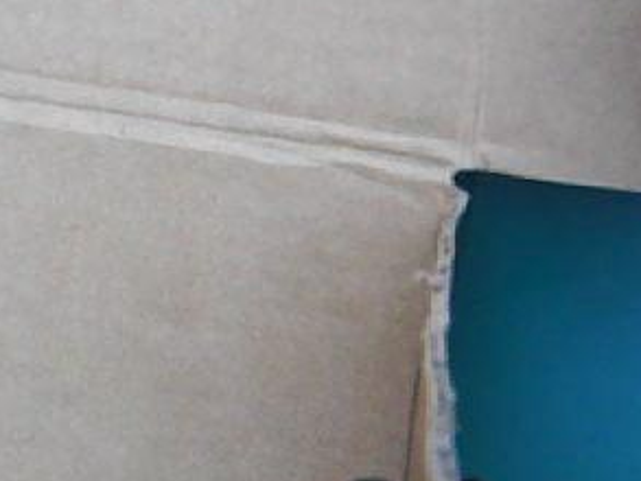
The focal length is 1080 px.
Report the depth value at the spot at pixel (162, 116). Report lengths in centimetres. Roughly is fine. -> The spot at pixel (162, 116) sits about 17 centimetres away.
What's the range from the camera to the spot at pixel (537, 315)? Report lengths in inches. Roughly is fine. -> The depth is 7 inches.
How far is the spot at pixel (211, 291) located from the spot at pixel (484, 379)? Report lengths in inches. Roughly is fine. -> ~2 inches
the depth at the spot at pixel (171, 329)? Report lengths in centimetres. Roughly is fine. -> About 18 centimetres from the camera.
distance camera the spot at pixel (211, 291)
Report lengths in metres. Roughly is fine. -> Around 0.17 metres.
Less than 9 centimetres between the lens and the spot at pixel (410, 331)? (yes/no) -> no
